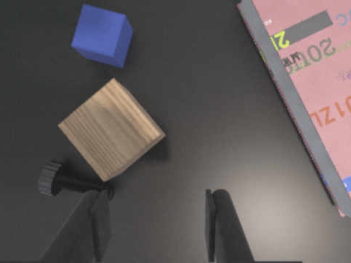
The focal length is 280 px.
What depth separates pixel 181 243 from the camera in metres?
0.206

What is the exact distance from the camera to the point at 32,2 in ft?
0.713

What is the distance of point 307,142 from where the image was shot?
0.203m

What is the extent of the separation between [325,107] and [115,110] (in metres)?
0.132

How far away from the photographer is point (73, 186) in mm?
195

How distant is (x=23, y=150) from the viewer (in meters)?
0.214

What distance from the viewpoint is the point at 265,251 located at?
203mm

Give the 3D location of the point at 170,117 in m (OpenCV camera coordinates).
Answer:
(-0.004, -0.011, 0.210)

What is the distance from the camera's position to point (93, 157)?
0.546ft

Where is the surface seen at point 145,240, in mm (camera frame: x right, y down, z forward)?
(-23, 81, 207)

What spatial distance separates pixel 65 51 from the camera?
0.215m

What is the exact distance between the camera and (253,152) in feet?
0.676

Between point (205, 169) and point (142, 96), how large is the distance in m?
0.072

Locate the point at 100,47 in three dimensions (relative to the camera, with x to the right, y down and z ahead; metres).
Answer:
(-0.049, -0.056, 0.184)

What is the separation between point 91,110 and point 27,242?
0.405 feet

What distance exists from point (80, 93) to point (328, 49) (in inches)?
6.92
